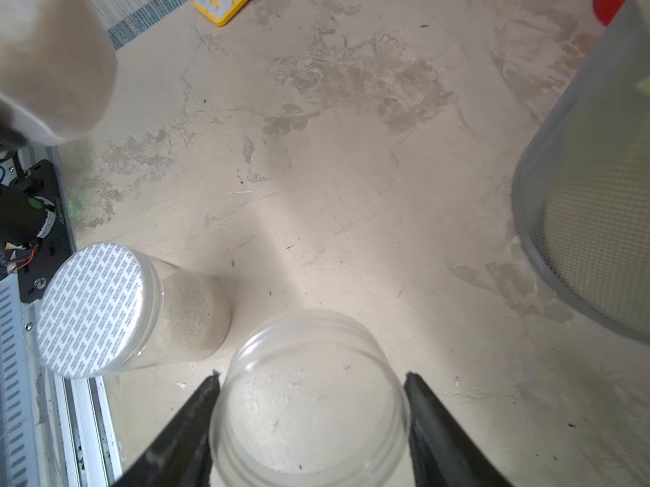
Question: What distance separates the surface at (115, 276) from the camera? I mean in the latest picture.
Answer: Approximately 176 millimeters.

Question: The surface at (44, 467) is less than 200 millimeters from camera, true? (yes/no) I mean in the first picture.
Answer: No.

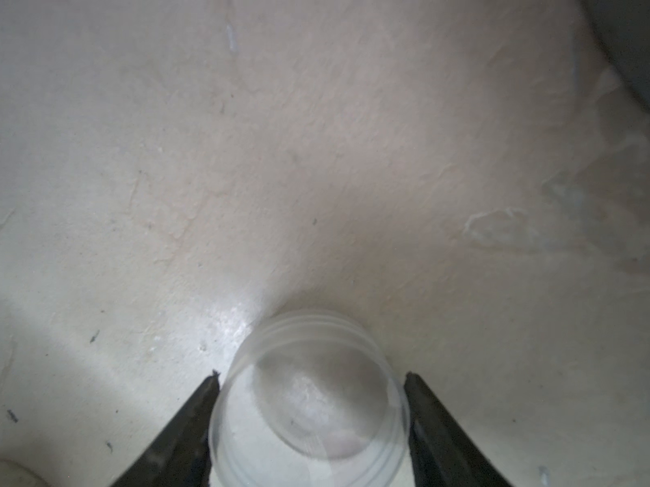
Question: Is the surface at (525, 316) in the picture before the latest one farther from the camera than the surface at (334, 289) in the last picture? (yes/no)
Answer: Yes.

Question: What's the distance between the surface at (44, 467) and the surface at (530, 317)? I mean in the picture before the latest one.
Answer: Approximately 490 millimeters.

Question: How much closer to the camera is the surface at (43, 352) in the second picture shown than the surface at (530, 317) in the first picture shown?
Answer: 118 millimeters.

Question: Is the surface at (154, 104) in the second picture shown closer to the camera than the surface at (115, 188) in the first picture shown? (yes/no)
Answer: Yes.

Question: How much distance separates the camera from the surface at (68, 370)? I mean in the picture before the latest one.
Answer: Approximately 163 millimeters.

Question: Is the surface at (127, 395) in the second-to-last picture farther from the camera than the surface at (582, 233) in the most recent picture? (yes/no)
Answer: Yes.

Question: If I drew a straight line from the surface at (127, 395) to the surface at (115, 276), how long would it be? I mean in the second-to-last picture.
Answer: Approximately 176 millimeters.

